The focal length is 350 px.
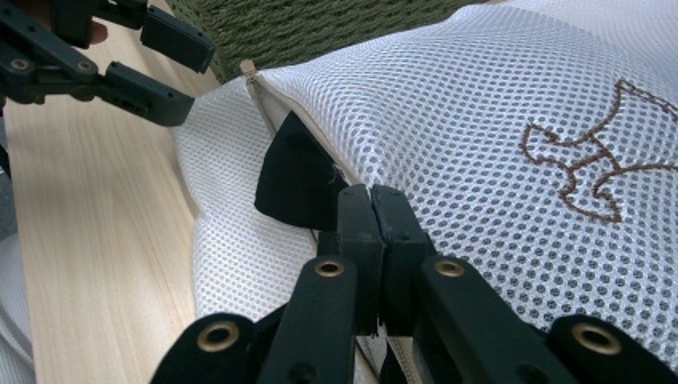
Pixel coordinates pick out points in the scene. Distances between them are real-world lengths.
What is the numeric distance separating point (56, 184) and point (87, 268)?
87 mm

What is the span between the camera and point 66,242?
0.241 meters

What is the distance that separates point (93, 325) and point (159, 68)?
0.822 feet

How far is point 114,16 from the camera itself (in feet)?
0.678

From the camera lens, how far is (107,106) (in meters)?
0.321

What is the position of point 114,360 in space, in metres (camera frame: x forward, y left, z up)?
(0.197, 0.128, -0.097)

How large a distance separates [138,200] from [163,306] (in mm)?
90

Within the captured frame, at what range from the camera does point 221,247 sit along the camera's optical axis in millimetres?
218

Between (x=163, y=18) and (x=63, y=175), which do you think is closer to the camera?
(x=163, y=18)

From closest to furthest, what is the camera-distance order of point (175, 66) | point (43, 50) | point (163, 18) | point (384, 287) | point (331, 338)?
point (331, 338), point (384, 287), point (43, 50), point (163, 18), point (175, 66)

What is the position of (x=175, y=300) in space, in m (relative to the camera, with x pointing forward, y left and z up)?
(0.215, 0.102, -0.068)

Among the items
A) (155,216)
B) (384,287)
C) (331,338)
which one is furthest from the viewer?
(155,216)

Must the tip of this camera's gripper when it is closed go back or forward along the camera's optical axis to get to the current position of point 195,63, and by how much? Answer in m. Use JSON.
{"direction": "forward", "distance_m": 0.108}

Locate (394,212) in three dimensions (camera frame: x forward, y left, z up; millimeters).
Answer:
(90, -14, -5)

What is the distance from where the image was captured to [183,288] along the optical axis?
0.219m

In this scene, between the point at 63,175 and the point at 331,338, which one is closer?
the point at 331,338

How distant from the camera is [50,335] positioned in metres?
0.207

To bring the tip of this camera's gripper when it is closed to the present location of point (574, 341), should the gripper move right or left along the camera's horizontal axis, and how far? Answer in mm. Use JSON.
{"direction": "right", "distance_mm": 29}

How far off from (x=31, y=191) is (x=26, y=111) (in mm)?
105

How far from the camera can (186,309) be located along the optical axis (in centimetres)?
21.1

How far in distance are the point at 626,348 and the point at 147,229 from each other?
0.263m

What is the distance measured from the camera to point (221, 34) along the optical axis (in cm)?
24.9

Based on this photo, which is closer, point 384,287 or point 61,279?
point 384,287

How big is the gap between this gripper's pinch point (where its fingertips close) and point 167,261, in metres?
0.175

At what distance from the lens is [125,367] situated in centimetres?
19.5

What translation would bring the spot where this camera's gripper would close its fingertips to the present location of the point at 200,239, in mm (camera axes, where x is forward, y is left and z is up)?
(113, 98, -24)
